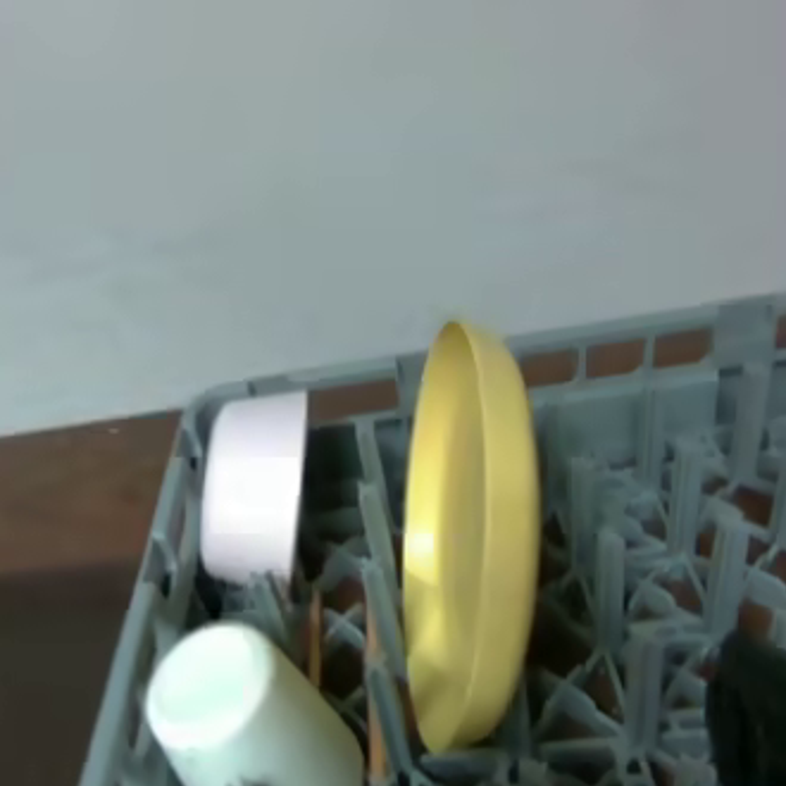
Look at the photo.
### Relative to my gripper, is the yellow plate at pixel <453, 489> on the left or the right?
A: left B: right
B

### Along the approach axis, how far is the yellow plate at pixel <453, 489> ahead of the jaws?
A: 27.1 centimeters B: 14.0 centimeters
A

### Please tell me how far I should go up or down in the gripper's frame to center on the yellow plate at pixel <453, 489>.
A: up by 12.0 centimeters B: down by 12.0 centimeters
B

